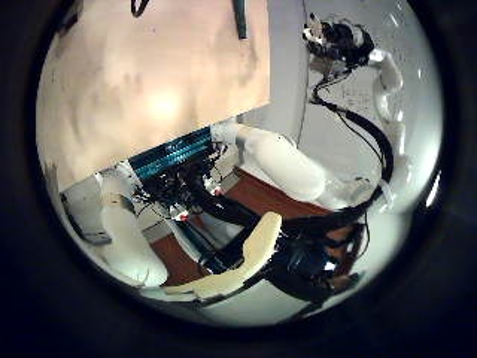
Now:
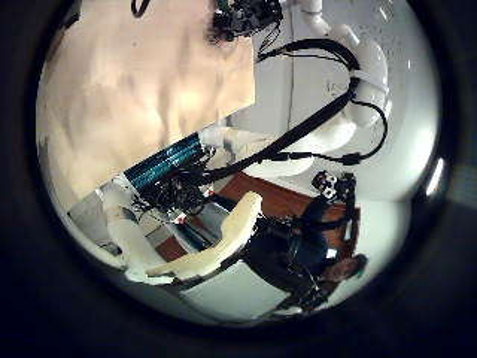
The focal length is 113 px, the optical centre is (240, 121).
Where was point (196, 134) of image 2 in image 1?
[207, 129]
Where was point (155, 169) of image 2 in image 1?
[162, 160]
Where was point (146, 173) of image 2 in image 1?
[152, 164]
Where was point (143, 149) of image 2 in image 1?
[152, 138]
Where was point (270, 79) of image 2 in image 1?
[284, 82]
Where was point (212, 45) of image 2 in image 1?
[227, 42]
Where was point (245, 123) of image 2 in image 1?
[256, 125]
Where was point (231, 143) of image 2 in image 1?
[244, 142]
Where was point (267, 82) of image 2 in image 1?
[281, 85]
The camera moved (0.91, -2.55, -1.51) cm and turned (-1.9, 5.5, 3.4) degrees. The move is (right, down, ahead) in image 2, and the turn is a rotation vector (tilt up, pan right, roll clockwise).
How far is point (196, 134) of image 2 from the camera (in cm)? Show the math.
Same point in image 1: (207, 129)
Lens distortion: small
Corrected for the turn = (207, 129) rotated by (1.9, -5.5, -3.4) degrees = (195, 128)
Disparity in y = 128 - 134 = -6 px, too small to triangulate
Depth ≈ 45.2 cm
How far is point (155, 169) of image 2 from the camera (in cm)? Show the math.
Same point in image 1: (162, 160)
Lens distortion: too large to triangulate
Depth ≈ 32.3 cm
